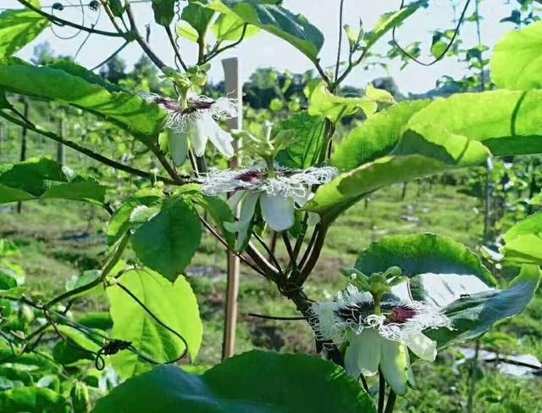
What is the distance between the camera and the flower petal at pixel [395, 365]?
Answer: Roughly 57.3 cm.
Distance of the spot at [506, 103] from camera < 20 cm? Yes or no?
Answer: No.
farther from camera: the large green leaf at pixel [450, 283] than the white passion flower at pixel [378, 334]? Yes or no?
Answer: Yes.
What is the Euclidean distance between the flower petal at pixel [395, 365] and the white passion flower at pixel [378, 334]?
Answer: Close to 1.7 cm.
